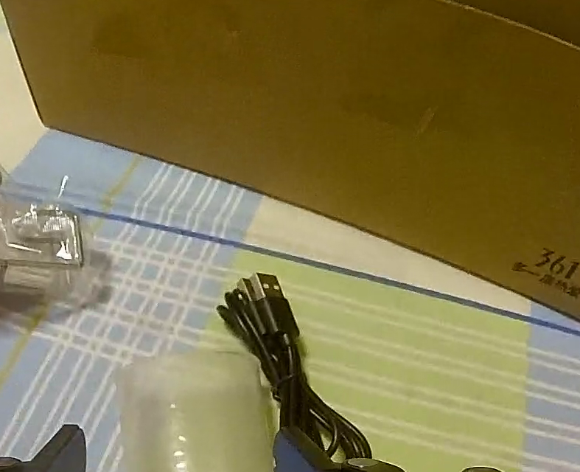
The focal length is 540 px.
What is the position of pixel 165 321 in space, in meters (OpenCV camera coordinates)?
(-0.054, 0.037, 0.233)

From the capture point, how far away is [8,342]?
219mm

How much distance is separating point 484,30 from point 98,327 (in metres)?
0.195

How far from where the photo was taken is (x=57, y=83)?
28.3 cm

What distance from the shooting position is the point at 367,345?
0.232 m

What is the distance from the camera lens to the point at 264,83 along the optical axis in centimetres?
23.1

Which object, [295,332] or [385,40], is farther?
[295,332]

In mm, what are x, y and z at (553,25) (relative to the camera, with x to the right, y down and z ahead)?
(192, -151, 340)

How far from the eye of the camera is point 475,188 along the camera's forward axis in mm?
223

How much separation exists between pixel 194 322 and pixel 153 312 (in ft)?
0.064

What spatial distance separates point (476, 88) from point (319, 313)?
0.116 m

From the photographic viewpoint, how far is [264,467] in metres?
0.179

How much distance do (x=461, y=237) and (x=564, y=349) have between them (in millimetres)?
73

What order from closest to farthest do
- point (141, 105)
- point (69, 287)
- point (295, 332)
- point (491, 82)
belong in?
point (491, 82), point (295, 332), point (69, 287), point (141, 105)

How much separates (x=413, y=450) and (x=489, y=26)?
157 millimetres

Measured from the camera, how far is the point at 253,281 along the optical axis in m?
0.232

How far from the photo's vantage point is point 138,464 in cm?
17.6

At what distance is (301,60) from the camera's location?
21.4cm

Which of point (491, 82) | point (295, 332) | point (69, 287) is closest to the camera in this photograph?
point (491, 82)

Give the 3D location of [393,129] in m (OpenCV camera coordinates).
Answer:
(0.043, -0.043, 0.221)

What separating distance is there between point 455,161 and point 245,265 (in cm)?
10.7

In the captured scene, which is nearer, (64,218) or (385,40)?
(385,40)

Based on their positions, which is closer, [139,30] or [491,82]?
[491,82]
